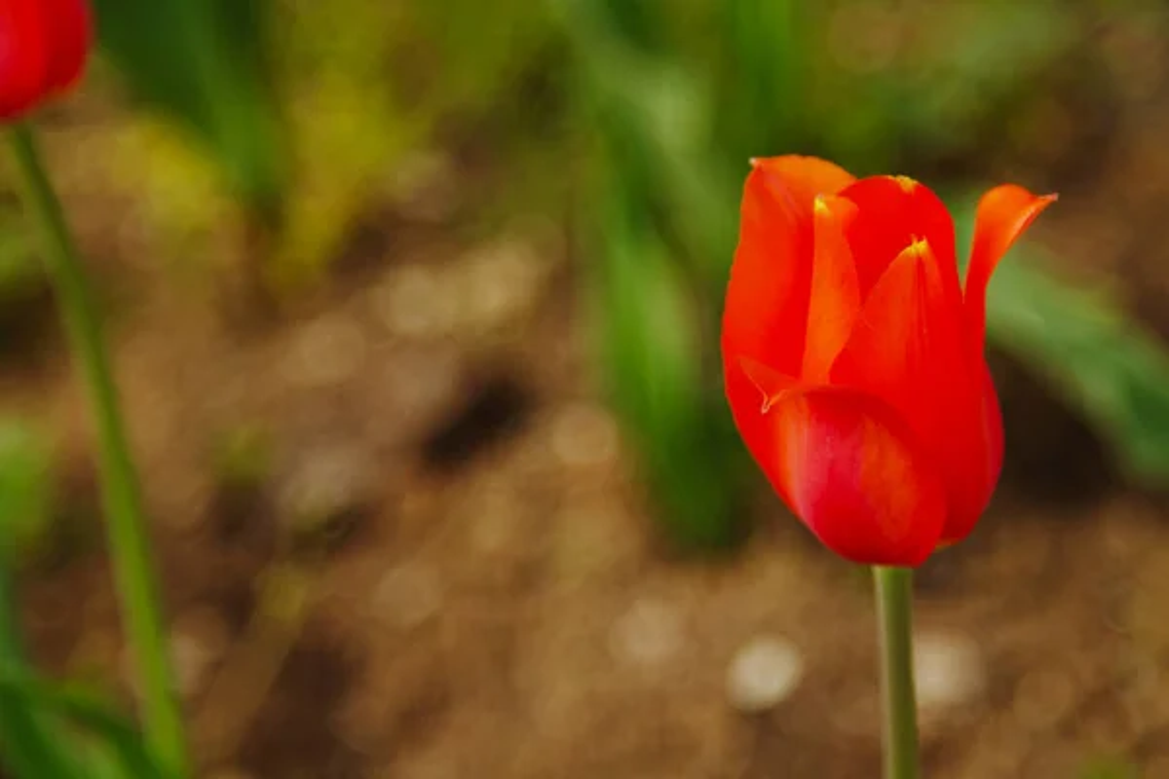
Query: How long does the red tulip @ (867, 355) measure from end to end? Tell me briefly.
Result: Roughly 5.6 cm at its longest.
Query: Measure the width of the small white pebble @ (945, 670) from the image. Tell me briefly.
Result: That'd be about 1.6 cm.
Query: The small white pebble @ (945, 670) from the red tulip @ (867, 355), distance? Tell me briefly.
Result: Roughly 22.2 cm in a straight line.
Query: From the camera's point of view, which is nearer: the green leaf @ (663, 386) or the orange-red petal @ (770, 277)? Tell me briefly.
Result: The orange-red petal, I think.
Query: Can you tell how far the red tulip @ (867, 355) is from the camera? Tell me briefly.
Result: That's 29.6 cm.
